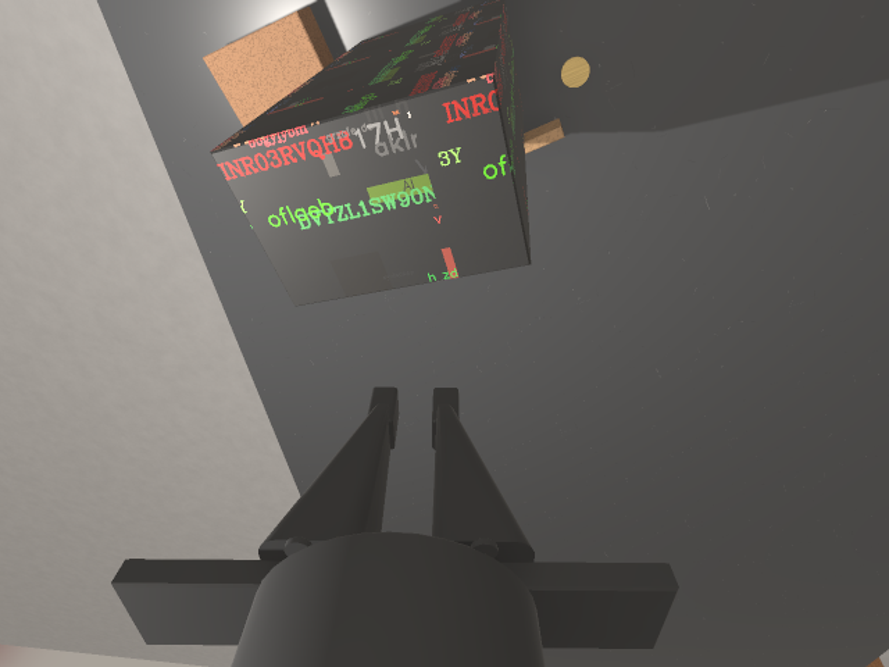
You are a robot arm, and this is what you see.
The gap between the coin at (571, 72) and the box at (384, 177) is 3.1 centimeters.
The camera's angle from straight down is 39 deg.
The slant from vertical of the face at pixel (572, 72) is 90 deg.
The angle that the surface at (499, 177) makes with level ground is 0 deg.
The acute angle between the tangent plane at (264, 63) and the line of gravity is 90 deg.
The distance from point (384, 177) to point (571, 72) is 25.5 centimeters.
